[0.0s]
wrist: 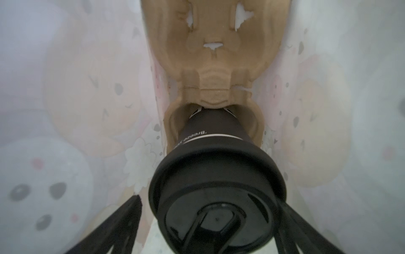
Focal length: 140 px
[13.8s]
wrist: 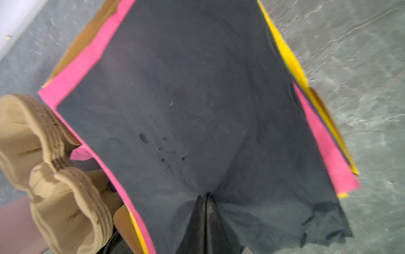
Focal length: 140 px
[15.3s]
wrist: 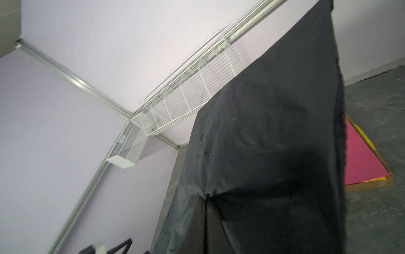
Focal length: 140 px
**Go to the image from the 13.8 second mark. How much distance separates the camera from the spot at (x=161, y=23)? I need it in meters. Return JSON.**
{"estimate_m": 0.112}

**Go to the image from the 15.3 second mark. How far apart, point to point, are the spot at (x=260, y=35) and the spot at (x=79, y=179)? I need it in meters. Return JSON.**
{"estimate_m": 0.933}

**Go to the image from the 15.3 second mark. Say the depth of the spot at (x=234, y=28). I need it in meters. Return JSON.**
{"estimate_m": 0.446}

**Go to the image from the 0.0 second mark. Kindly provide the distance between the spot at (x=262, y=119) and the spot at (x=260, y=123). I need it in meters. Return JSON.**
{"estimate_m": 0.004}

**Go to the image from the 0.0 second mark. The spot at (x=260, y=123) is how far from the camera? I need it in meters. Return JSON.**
{"estimate_m": 0.159}

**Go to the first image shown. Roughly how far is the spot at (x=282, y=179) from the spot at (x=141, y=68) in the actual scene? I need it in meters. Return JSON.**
{"estimate_m": 0.173}

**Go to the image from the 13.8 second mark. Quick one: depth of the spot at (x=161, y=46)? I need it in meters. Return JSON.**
{"estimate_m": 0.115}

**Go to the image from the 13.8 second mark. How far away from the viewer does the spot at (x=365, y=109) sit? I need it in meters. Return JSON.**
{"estimate_m": 0.131}

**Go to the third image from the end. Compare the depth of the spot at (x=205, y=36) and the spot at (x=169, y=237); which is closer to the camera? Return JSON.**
{"estimate": "spot at (x=169, y=237)"}

